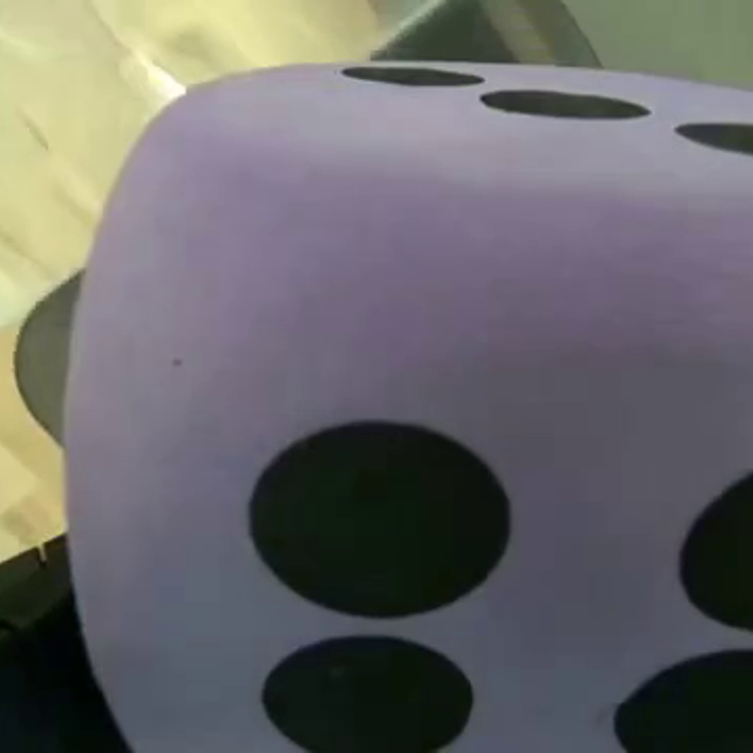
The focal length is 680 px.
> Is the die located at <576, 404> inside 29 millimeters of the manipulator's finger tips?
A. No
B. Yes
A. No
